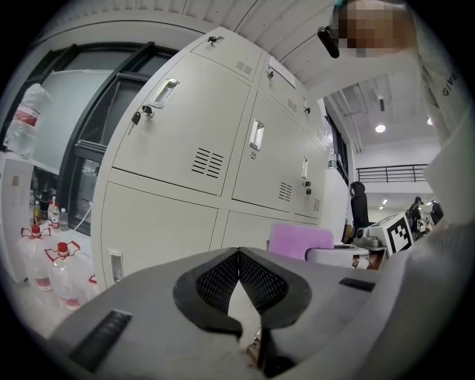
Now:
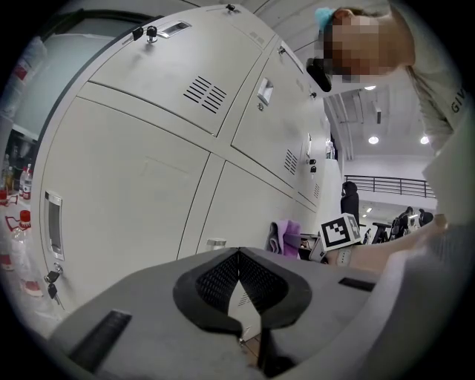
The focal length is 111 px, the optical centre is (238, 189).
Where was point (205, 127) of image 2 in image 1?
[211, 191]
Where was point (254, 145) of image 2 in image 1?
[251, 192]
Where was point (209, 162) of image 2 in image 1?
[218, 217]
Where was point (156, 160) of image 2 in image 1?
[183, 223]
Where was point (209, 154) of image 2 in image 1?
[217, 210]
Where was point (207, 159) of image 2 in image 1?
[216, 214]
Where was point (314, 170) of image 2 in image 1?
[309, 192]
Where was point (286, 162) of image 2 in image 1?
[280, 193]
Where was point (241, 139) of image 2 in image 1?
[239, 190]
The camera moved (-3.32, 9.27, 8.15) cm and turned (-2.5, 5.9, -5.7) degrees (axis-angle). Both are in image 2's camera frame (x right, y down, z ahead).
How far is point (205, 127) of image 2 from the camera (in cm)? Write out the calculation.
Match in image 1: (211, 191)
Lens distortion: too large to triangulate
Depth: about 17.3 cm
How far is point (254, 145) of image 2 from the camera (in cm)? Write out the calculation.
Match in image 1: (251, 192)
Lens distortion: small
Without the rotation = (251, 192) rotated by (2.5, -5.9, 5.7) degrees = (239, 188)
Parallax in y = 188 - 145 = 43 px
Pixels from centre = 188 - 189 = -1 px
Depth = (focal length * move down - pixels from centre * move ahead) / parallax = (111 * 9.27 - (-1) * 8.15) / 43 = (1028.97 - (-8.15)) / 43 = 1037.12 / 43 = 24.1 cm
